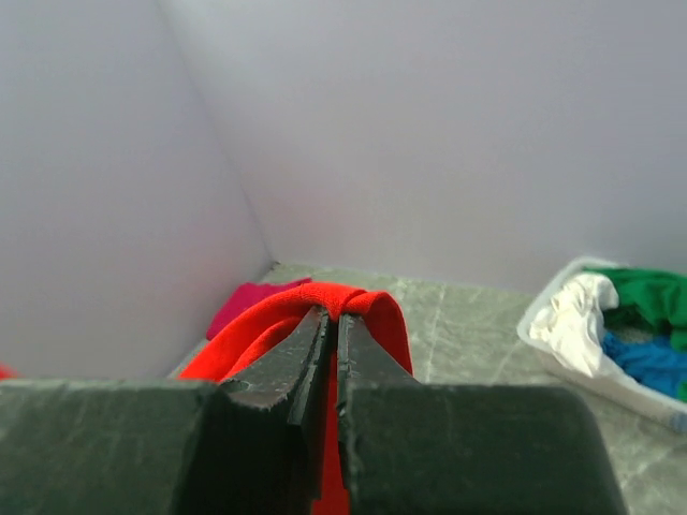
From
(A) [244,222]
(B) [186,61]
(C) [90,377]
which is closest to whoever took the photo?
(C) [90,377]

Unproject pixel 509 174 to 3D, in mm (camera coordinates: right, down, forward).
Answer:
(301, -156, 807)

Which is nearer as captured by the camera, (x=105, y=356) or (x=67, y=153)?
(x=67, y=153)

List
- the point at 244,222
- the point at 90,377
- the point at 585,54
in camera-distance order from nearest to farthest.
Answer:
the point at 585,54 → the point at 90,377 → the point at 244,222

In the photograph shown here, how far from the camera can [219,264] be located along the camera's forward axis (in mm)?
1177

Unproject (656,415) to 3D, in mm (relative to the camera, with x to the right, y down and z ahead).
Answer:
(455, 240, 624)

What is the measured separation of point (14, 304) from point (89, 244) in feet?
0.563

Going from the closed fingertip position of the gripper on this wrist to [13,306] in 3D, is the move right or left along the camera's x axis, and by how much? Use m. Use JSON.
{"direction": "left", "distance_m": 0.620}

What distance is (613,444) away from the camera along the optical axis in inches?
25.08

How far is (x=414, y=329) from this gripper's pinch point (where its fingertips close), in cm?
81.4

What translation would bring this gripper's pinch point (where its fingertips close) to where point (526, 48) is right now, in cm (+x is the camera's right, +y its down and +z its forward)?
(28.4, -34.9, 51.8)

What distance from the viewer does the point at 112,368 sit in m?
0.938

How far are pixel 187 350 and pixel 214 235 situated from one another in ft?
1.027

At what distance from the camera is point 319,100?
0.914 metres

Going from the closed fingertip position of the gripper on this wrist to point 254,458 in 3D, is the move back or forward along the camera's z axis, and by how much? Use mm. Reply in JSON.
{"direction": "back", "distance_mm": 100}

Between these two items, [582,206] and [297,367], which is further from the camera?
[582,206]

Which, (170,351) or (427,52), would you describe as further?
(170,351)

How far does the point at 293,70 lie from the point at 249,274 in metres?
0.620

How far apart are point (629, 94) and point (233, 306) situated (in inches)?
37.78

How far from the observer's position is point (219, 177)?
45.40 inches

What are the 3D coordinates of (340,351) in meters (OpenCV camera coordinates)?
(-0.003, 0.022, 0.095)

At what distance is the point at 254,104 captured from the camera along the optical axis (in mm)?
1008

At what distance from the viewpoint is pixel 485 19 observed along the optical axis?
0.670 metres

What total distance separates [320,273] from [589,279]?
0.694 metres

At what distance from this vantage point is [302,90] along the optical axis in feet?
3.020

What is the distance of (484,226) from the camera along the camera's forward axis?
90.4 centimetres

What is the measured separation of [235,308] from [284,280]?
0.584 ft
